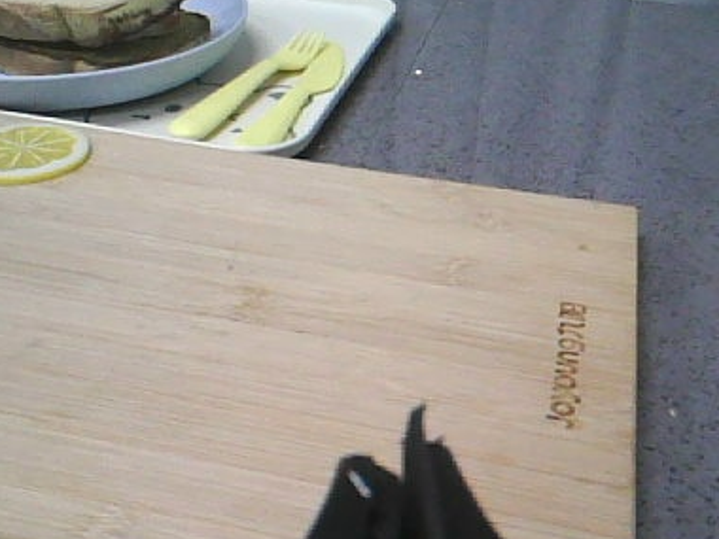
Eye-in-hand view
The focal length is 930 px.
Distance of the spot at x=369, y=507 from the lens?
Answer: About 0.096 m from the camera.
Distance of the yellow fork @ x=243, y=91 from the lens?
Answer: About 0.527 m from the camera.
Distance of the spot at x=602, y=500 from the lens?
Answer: About 0.272 m from the camera.
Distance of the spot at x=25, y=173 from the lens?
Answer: About 0.421 m from the camera.
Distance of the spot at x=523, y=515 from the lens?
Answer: About 0.267 m from the camera.
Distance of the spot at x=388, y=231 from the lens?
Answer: About 0.395 m from the camera.
